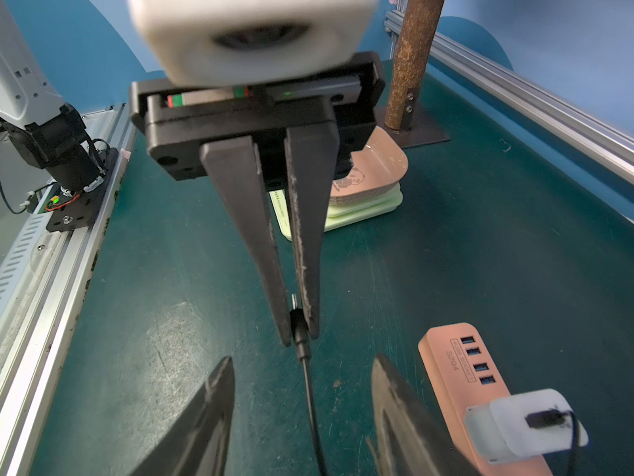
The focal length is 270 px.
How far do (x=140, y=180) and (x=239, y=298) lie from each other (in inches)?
13.23

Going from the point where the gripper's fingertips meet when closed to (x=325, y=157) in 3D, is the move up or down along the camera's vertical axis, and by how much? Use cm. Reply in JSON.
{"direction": "up", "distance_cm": 7.5}

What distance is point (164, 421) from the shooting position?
0.258 m

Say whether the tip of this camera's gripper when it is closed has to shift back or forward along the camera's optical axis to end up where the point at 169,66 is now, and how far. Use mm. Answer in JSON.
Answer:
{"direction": "back", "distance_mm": 29}

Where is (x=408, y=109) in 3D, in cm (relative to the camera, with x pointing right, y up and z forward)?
(16.2, 21.6, 48.4)

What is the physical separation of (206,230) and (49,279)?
0.227 m

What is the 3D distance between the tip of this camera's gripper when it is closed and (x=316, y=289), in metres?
0.030

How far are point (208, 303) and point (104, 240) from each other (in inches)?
8.80

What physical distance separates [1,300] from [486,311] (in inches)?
24.54

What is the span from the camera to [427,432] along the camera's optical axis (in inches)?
2.55

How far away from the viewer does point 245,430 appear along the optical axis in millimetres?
254

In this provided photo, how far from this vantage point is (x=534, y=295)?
1.085 feet

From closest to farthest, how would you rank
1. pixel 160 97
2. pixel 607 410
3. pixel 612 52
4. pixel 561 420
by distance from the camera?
pixel 160 97 < pixel 561 420 < pixel 607 410 < pixel 612 52

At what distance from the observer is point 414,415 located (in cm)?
6.9

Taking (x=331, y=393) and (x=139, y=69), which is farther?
(x=139, y=69)

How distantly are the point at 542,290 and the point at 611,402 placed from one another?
104 mm

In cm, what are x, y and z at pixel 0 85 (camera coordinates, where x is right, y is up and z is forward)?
(-42.8, 19.0, 31.8)

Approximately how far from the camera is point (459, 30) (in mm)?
588

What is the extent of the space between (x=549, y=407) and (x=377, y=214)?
0.835 ft

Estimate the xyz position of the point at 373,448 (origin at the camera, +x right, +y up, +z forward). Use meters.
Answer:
(0.048, -0.171, 0.247)

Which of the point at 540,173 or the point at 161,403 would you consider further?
the point at 540,173

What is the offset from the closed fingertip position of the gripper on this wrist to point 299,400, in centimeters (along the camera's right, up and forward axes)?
(-1.2, -10.2, 17.1)

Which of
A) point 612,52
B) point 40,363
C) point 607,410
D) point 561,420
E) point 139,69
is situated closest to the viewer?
point 561,420

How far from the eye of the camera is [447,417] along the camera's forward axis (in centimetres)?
25.3

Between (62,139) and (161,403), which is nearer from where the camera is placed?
(161,403)

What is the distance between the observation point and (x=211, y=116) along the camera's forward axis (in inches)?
3.74

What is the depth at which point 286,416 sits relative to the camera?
0.261 m
